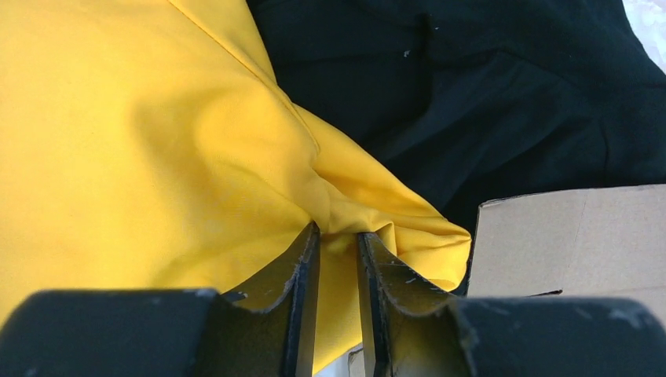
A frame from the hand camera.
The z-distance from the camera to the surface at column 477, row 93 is 0.145 m.
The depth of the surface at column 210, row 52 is 0.121 m.
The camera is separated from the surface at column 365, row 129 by 0.144 m.
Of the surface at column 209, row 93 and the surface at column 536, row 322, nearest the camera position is the surface at column 536, row 322.
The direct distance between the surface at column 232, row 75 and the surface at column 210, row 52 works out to 0.011 m.
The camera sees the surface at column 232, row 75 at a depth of 0.121 m.
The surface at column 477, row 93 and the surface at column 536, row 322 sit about 0.131 m from each other.
